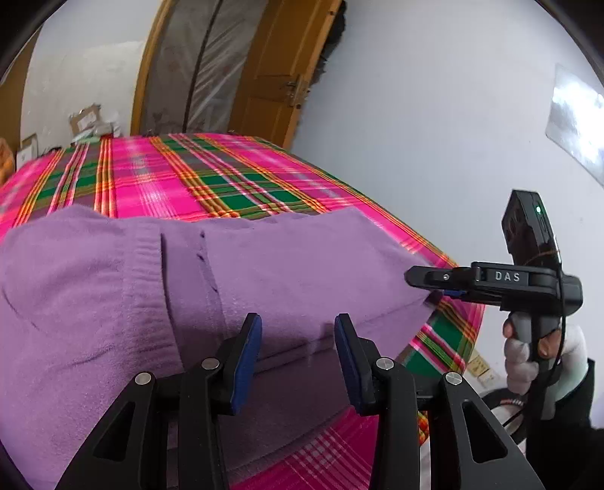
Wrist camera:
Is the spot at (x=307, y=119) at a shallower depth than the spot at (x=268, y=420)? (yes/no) No.
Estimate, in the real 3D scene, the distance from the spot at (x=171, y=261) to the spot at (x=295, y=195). 234 mm.
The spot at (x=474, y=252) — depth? 751 mm.
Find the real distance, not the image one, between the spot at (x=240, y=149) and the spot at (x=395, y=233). 394 mm.
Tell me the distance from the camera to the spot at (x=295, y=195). 346 mm.
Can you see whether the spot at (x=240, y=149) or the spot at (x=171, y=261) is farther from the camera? The spot at (x=240, y=149).
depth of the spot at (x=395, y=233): 346 mm.
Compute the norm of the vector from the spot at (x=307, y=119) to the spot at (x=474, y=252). 1173 mm.
